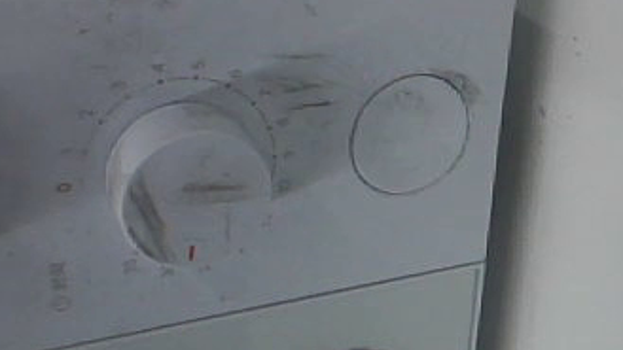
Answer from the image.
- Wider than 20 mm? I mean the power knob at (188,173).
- yes
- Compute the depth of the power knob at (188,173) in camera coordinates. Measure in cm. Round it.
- About 22 cm.
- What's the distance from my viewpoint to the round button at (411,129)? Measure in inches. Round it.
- 10 in, roughly.
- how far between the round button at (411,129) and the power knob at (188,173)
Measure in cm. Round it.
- 7 cm or so.
